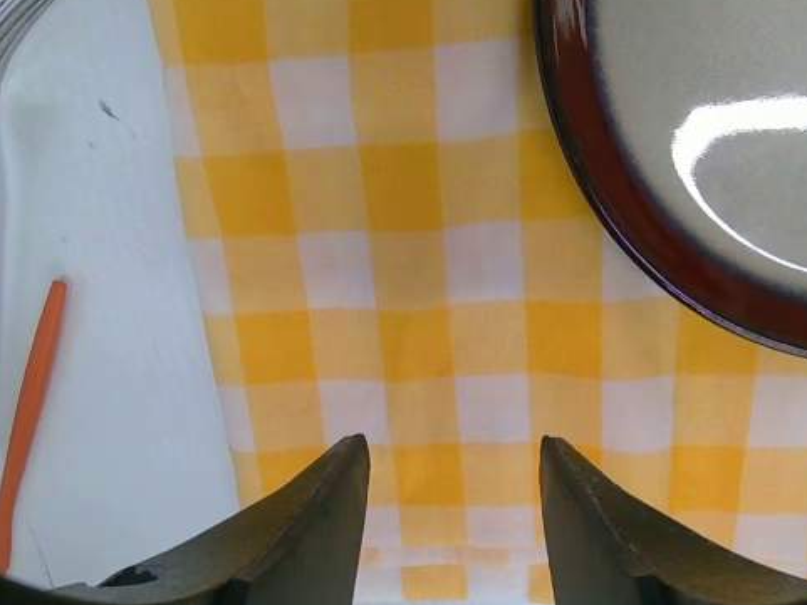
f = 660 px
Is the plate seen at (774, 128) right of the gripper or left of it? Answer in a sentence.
Horizontally, the plate seen at (774, 128) is offset from the gripper to the right.
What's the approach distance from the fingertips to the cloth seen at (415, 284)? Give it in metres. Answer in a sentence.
For the fingertips to be even with the cloth seen at (415, 284), the arm must advance 0.07 meters.
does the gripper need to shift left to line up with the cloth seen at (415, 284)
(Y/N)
Y
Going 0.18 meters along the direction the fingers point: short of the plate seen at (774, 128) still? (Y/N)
N
